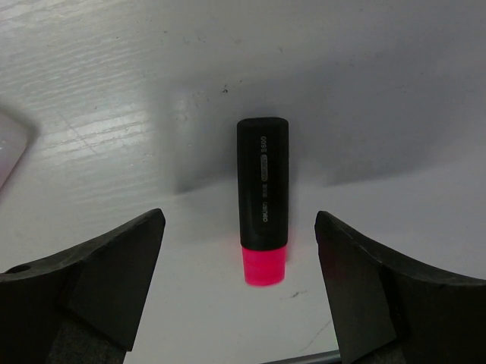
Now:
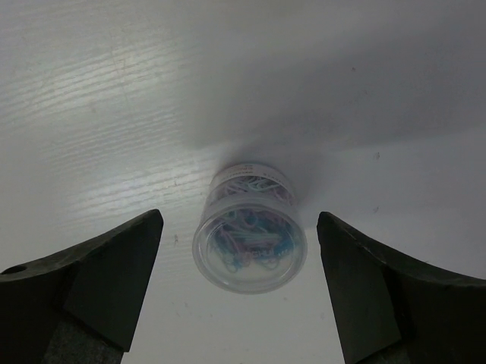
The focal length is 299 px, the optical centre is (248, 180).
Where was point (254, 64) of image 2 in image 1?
out of view
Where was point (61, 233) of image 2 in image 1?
out of view
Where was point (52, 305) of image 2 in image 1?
on the gripper
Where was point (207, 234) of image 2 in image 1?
out of view
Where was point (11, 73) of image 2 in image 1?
out of view
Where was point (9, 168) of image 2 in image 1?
out of view
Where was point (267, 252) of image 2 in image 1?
out of view
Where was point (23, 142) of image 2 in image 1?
out of view
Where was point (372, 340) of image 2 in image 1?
on the gripper
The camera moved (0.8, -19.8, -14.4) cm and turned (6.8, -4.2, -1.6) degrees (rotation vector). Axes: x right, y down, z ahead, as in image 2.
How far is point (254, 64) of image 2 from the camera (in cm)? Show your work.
In image 1: out of view, so can't triangulate
Depth ≈ 16.2 cm
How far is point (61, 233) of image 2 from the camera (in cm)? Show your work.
In image 1: out of view, so can't triangulate
Depth ≈ 21.5 cm
